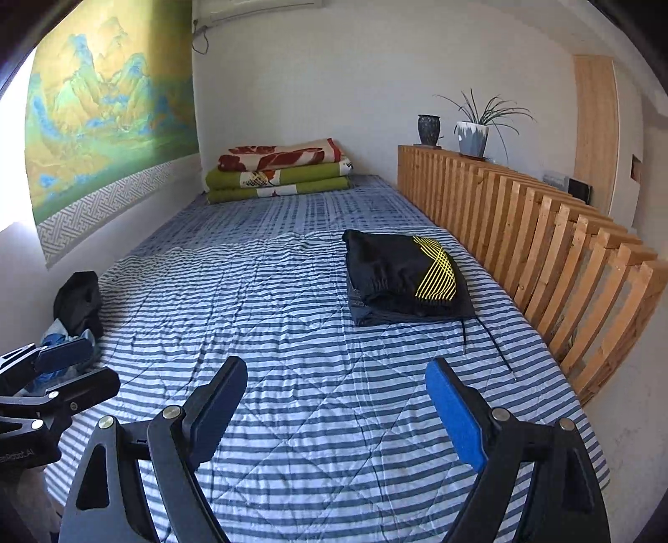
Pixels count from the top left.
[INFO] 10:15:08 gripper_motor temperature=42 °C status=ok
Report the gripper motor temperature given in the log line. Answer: The logged gripper motor temperature is 42 °C.
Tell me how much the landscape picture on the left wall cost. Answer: I can't tell from the photo what the picture cost.
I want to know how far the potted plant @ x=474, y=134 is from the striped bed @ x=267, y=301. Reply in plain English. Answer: The actual distance between the potted plant @ x=474, y=134 and the striped bed @ x=267, y=301 is close to 38.4 inches.
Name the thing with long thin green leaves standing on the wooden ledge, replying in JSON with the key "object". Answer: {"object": "potted plant"}
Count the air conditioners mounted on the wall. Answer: There is one air conditioner on the wall.
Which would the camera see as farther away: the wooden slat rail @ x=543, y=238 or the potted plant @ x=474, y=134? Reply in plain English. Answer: Of the wooden slat rail @ x=543, y=238 and the potted plant @ x=474, y=134, the one sitting further away is the potted plant.
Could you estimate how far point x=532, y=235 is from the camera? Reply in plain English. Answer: Point x=532, y=235 has a depth from the camera of 18.3 inches.
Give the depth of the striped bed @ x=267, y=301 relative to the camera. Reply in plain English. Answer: The z-distance from the camera to the striped bed @ x=267, y=301 is 23.0 inches.
